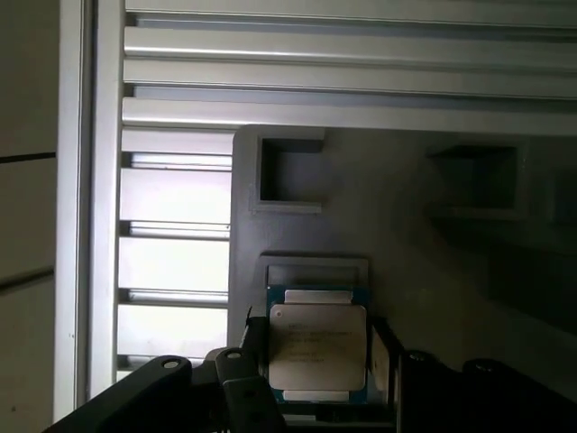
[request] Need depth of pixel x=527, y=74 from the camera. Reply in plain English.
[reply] Pixel x=527, y=74 appears at a camera distance of 20.1cm.
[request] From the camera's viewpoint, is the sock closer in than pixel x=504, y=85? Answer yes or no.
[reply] No sock in view, so I can't say.
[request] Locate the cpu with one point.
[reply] x=317, y=346
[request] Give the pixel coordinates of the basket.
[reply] I can't find the basket in this picture.
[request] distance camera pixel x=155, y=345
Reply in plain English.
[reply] Pixel x=155, y=345 is at a depth of 20.8cm.
